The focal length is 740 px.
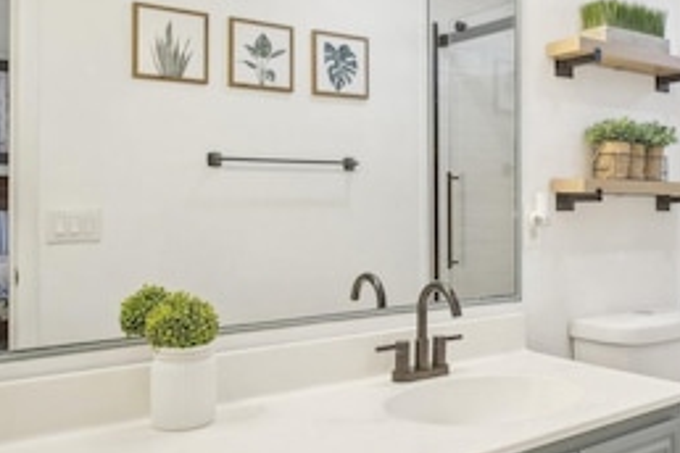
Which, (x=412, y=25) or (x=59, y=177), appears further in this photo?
(x=412, y=25)

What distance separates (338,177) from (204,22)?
462mm

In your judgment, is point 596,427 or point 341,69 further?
point 341,69

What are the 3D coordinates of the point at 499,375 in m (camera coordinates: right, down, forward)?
(0.41, 0.37, 1.84)

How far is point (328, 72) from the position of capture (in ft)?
6.00

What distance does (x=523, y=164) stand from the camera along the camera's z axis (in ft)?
7.04

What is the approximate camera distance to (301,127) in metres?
1.80

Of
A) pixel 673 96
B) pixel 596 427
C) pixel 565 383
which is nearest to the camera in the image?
pixel 596 427

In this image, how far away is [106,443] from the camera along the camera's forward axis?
4.72ft

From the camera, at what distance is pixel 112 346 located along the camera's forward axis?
1.58m

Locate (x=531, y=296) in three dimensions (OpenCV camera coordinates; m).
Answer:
(0.58, 0.21, 2.17)

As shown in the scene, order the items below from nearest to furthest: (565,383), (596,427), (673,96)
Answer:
(596,427), (565,383), (673,96)

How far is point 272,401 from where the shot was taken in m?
1.67

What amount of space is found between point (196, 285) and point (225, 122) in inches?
14.1

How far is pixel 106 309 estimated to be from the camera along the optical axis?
1587mm

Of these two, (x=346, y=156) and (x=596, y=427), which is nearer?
(x=596, y=427)

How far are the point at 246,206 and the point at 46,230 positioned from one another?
39 cm

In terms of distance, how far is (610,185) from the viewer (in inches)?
84.2

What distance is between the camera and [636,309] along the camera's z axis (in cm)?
238

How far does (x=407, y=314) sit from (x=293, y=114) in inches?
22.9

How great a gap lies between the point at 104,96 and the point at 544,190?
1.24 meters

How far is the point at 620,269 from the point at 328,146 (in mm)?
1142

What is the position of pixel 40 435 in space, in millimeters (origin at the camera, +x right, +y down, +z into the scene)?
(-511, 372, 1491)
